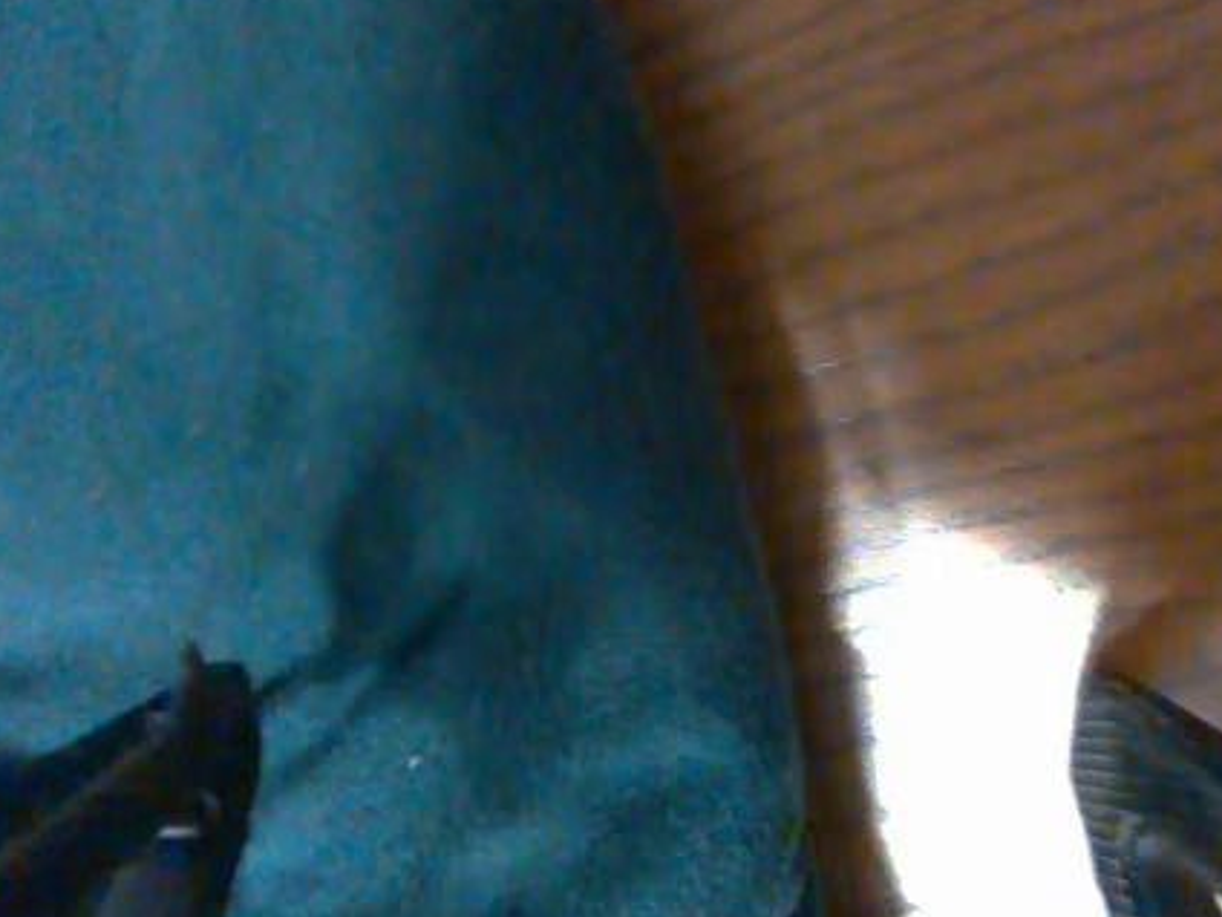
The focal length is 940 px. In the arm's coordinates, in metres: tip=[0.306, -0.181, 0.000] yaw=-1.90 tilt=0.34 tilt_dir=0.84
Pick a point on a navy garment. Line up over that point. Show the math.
Navy garment: at (232, 379)
Spot straight below the gripper: (678, 723)
Offset right in the picture ≈ -0.049 m
Offset up in the picture ≈ 0.034 m
Picture right, in the arm's axes = (cos(yaw), sin(yaw)) = (cos(-1.90), sin(-1.90)) = (-0.323, -0.946)
Picture up, in the arm's axes = (-sin(yaw), cos(yaw)) = (0.946, -0.323)
Move = offset right × picture right + offset up × picture up = -0.049 × (-0.323, -0.946) + 0.034 × (0.946, -0.323) = (0.048, 0.035) m
Goal = tip + move = (0.306, -0.181) + (0.048, 0.035) = (0.354, -0.146) m
Distance to move = √(0.048² + 0.035²) = 0.059 m
Lined up before the move (within 0.02 m)? 0.059 ≥ 0.02, so no
